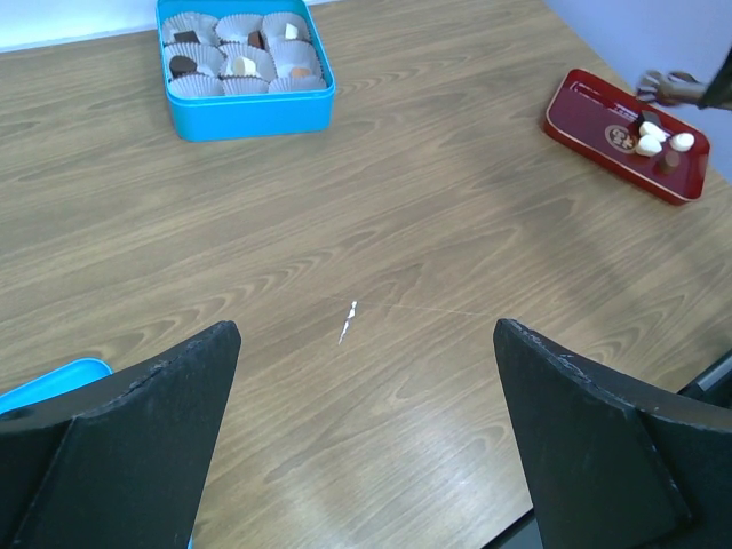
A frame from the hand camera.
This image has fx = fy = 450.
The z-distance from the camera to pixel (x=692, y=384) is 488 millimeters.
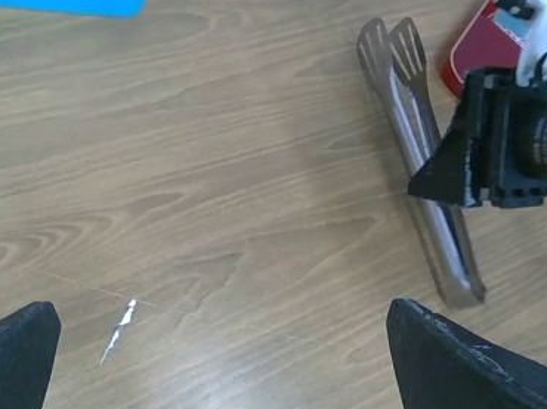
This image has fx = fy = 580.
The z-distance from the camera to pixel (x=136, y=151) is 433 millimeters.
